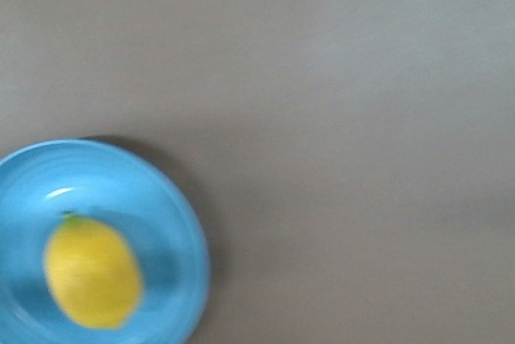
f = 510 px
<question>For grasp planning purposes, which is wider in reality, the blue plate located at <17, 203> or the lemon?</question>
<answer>The blue plate</answer>
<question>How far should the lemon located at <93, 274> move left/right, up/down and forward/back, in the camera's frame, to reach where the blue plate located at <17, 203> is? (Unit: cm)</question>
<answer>Left by 7.4 centimeters, up by 4.9 centimeters, forward by 5.0 centimeters</answer>
